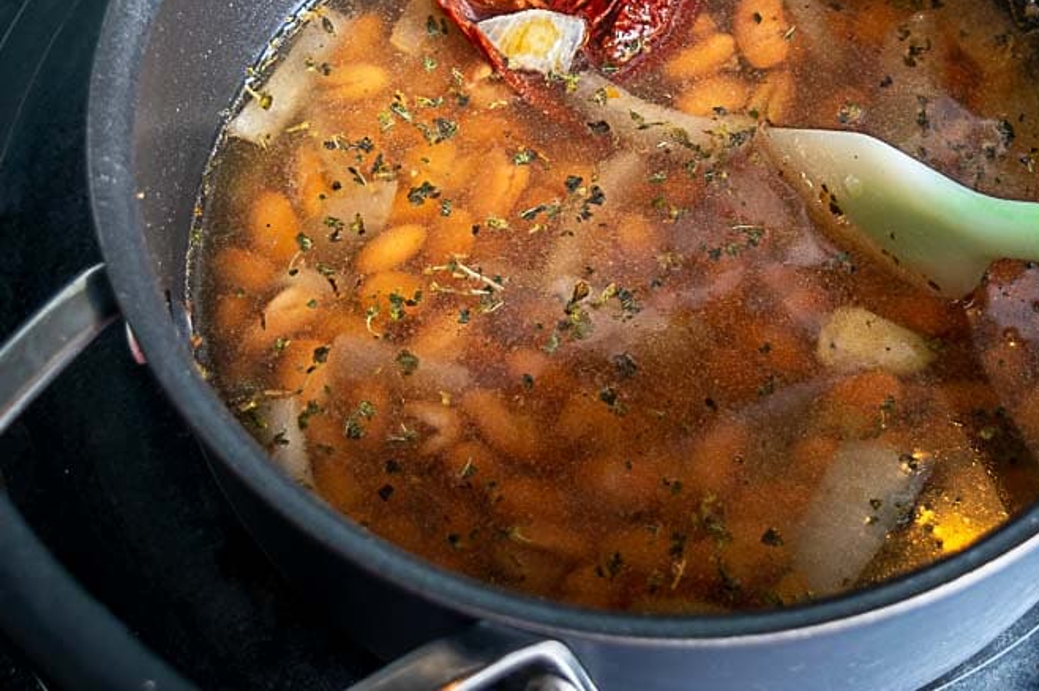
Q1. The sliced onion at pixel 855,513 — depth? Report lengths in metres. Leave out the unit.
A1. 0.413

